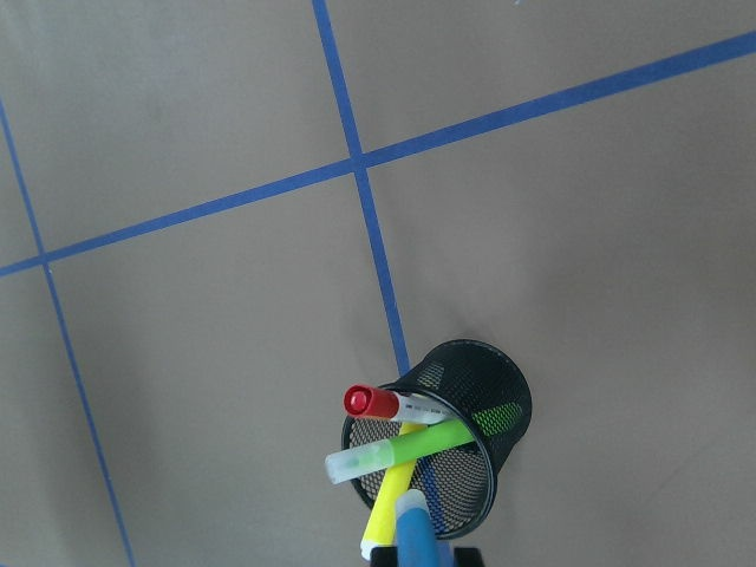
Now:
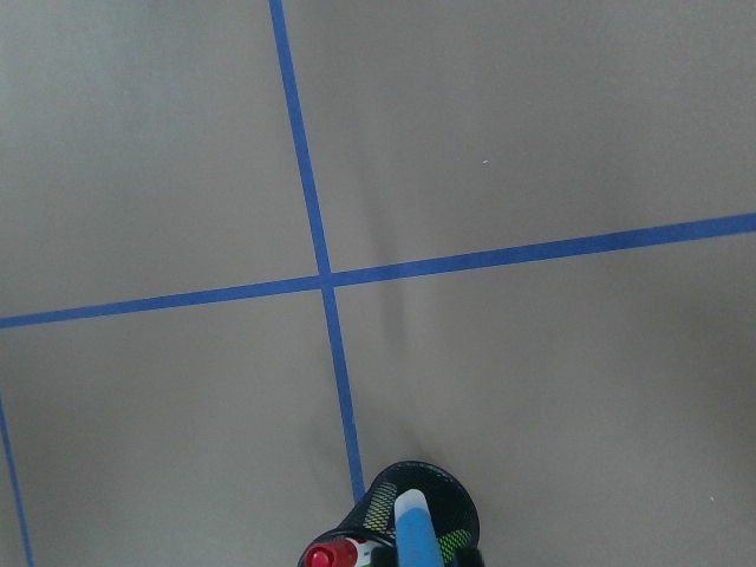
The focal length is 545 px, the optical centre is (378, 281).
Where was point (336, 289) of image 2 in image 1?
[368, 170]
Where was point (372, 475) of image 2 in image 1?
[419, 358]
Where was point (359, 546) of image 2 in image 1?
[401, 398]
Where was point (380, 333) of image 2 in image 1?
[417, 210]
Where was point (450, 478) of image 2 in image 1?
[499, 353]
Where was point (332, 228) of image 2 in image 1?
[360, 105]
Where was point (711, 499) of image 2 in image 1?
out of view
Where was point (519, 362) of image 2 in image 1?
[565, 219]
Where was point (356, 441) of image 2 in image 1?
[399, 326]
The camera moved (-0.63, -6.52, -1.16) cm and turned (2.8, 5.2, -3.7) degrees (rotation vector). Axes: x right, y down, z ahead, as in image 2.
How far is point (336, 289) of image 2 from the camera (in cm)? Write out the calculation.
Match in image 1: (368, 170)
Lens distortion: small
With the camera's turn undone = (368, 170) rotated by (-2.8, -5.2, 3.7) degrees = (325, 195)
Disparity in y = 195 - 289 = -94 px
Pixels from centre = 195 - 281 = -86 px
Depth = (focal length * move down - pixels from centre * move ahead) / disparity = (545 * (-6.52) - (-86) * (-1.16)) / (-94) = (-3553.4 - 99.76) / (-94) = -3653.16 / (-94) = 38.9 cm
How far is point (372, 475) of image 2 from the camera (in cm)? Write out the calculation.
Match in image 1: (419, 358)
Lens distortion: small
With the camera's turn undone = (419, 358) rotated by (-2.8, -5.2, 3.7) degrees = (364, 386)
Disparity in y = 386 - 475 = -89 px
Pixels from centre = 386 - 281 = 105 px
Depth = (focal length * move down - pixels from centre * move ahead) / disparity = (545 * (-6.52) - 105 * (-1.16)) / (-89) = (-3553.4 - (-121.8)) / (-89) = -3431.6 / (-89) = 38.6 cm
